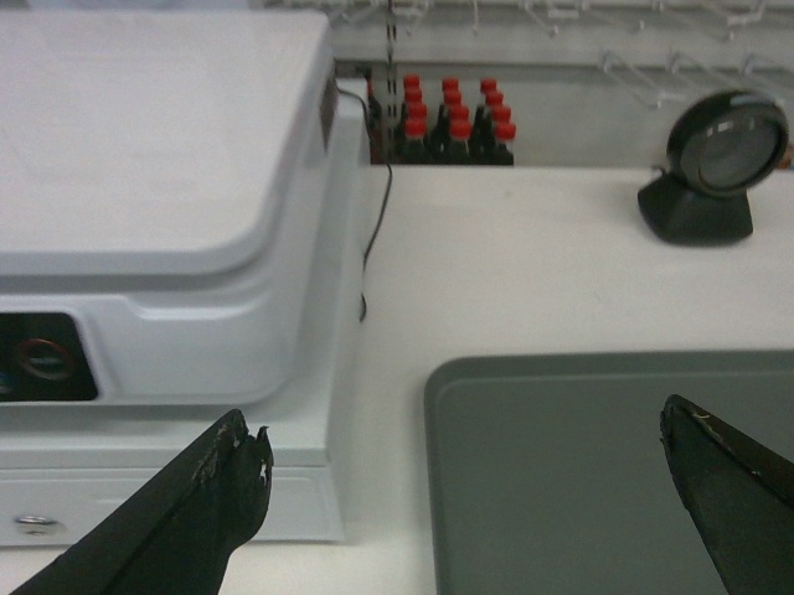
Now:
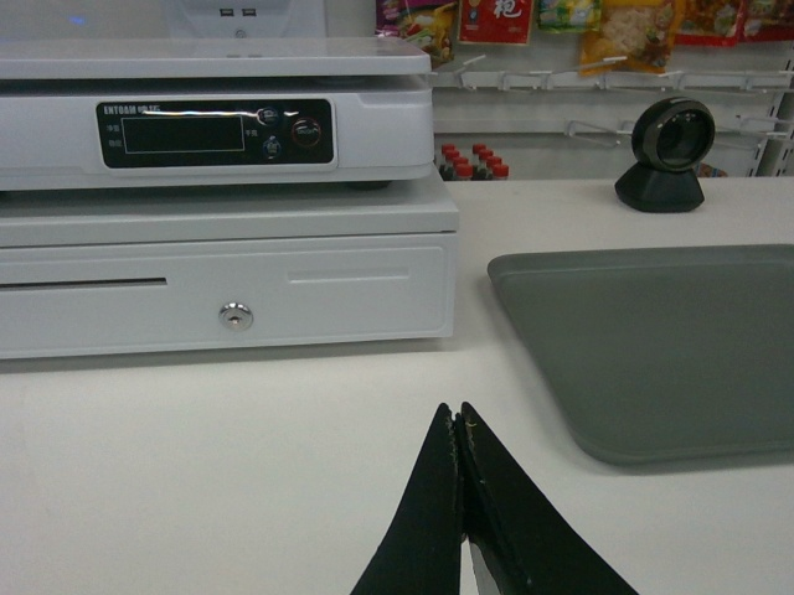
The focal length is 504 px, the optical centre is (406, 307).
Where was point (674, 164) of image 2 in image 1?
[719, 185]
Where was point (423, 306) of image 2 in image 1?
[296, 523]
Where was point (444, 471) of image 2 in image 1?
on the gripper
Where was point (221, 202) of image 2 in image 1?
out of view
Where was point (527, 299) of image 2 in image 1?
[472, 443]
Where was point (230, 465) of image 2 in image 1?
out of view
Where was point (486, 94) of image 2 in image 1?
[503, 11]
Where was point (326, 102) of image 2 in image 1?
[68, 316]
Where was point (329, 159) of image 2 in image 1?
[92, 395]
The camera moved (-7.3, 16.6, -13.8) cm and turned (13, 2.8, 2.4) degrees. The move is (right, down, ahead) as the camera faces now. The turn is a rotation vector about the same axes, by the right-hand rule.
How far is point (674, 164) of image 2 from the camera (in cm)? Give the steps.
In image 1: (719, 185)
Lens distortion: small
With the camera's turn undone = (719, 185) rotated by (-13, -2.8, -2.4) degrees = (674, 292)
Shift in y = 292 − 164 = 128 px
Pixels from centre = 292 − 307 = -15 px
Depth = (focal length × move down − pixels from centre × move ahead) ÷ shift = (504 × 16.6 − (-15) × (-13.8)) ÷ 128 = (8366.4 − 207) ÷ 128 = 8159.4 ÷ 128 = 63.7 cm
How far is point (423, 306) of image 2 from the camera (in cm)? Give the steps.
In image 1: (296, 523)
Lens distortion: small
With the camera's turn undone = (296, 523) rotated by (-13, -2.8, -2.4) degrees = (265, 686)
Shift in y = 686 − 306 = 380 px
Pixels from centre = 686 − 307 = 379 px
Depth = (focal length × move down − pixels from centre × move ahead) ÷ shift = (504 × 16.6 − 379 × (-13.8)) ÷ 380 = (8366.4 − (-5230.2)) ÷ 380 = 13596.6 ÷ 380 = 35.8 cm
